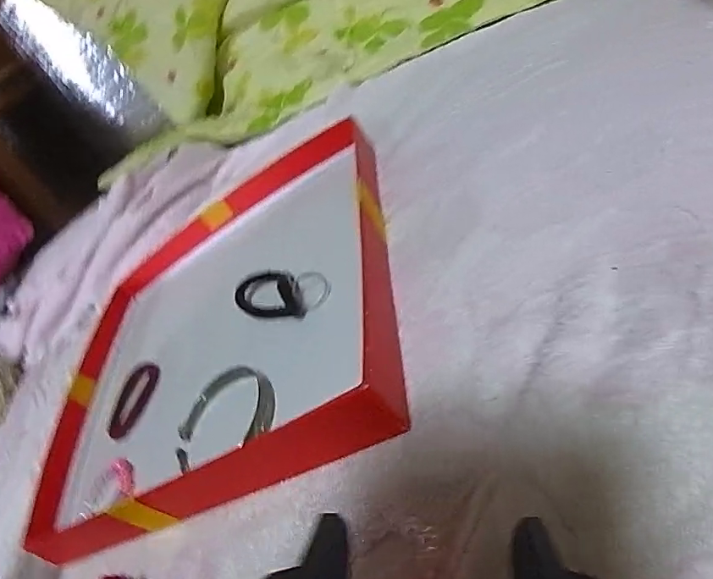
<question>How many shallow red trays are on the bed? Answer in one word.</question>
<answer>One</answer>
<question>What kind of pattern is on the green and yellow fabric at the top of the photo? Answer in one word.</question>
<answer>Floral</answer>
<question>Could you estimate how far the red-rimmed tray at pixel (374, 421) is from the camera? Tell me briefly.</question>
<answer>Somewhere near 178 millimeters.</answer>
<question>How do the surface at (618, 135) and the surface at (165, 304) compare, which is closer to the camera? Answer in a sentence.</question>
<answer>The closer one is the surface at (618, 135).</answer>
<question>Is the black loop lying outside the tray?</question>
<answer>No, it's inside the tray.</answer>
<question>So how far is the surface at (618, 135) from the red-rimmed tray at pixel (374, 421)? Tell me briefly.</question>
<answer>203 millimeters</answer>
